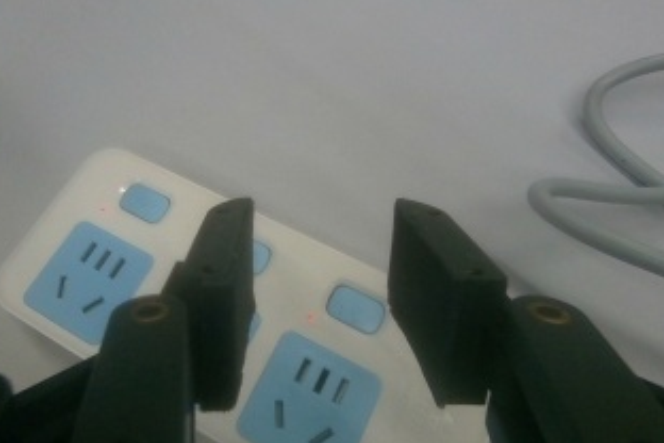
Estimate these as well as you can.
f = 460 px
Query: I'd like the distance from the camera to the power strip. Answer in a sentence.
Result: It's roughly 5.5 inches from the lens.
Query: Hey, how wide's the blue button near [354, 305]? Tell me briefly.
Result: About 0.4 inches across.
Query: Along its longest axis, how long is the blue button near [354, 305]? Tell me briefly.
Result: Approximately 0.7 inches.
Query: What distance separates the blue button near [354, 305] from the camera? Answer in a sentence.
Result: The camera is 5.9 inches from the blue button near [354, 305].
